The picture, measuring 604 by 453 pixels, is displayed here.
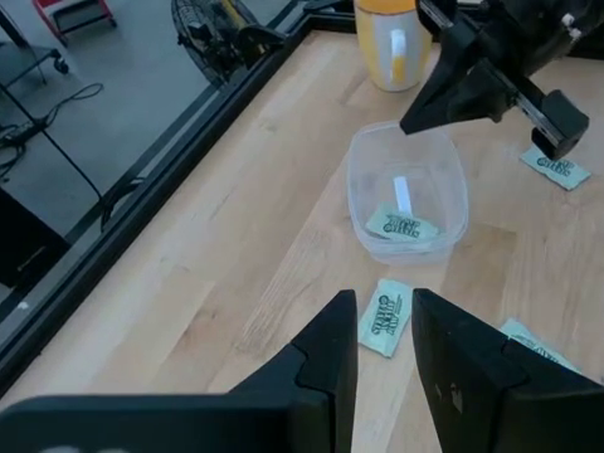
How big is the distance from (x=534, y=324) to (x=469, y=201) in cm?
12.6

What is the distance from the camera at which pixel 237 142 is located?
0.486 meters

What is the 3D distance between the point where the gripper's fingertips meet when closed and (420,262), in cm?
24.8

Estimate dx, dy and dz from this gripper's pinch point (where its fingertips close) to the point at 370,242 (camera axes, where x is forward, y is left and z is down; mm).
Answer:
(233, -37, -7)

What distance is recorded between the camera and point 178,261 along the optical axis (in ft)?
1.306

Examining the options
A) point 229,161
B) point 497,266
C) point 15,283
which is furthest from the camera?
point 15,283

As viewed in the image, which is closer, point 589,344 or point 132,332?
point 589,344

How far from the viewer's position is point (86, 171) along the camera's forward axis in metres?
1.894

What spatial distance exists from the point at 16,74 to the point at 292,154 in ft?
8.188

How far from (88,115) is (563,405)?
2.465 metres

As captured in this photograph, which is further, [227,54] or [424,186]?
[227,54]

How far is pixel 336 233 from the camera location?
378mm

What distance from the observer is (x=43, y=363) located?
1.190ft

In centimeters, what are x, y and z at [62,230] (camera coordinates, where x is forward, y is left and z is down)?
(169.0, 93.3, 1.8)

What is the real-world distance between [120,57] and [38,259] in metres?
1.445

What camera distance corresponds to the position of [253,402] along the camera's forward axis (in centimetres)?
3.5

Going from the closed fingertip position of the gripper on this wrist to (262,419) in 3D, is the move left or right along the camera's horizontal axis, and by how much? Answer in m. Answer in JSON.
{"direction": "left", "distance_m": 0.025}

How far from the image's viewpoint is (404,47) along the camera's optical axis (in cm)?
41.6

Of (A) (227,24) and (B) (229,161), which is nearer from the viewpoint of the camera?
(B) (229,161)

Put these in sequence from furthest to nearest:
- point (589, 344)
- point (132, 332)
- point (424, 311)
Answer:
1. point (132, 332)
2. point (589, 344)
3. point (424, 311)

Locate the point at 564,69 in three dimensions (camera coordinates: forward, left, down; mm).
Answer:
(449, -309, -185)

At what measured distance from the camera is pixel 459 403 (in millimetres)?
71

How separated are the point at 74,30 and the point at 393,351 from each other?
3.134 metres

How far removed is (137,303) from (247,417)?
375 millimetres

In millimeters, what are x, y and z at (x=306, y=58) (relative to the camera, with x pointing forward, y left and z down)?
(566, -7, -232)

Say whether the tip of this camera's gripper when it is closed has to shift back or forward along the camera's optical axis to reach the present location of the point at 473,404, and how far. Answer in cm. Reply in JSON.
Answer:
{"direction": "back", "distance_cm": 4.2}

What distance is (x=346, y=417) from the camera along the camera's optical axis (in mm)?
78
